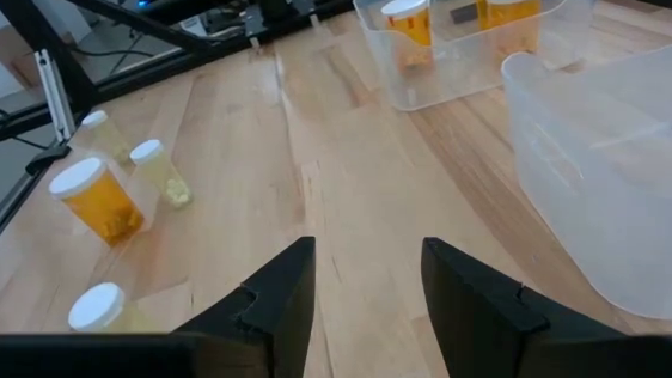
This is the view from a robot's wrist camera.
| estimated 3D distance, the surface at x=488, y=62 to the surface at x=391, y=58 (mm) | 86 |
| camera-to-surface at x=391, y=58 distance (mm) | 328 |
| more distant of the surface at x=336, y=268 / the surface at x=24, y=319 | surface at x=24, y=319 |
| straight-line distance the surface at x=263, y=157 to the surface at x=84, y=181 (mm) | 151 |
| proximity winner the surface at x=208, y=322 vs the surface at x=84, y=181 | surface at x=208, y=322 |
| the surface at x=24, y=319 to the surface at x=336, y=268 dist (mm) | 256 |
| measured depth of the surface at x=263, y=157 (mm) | 380 |
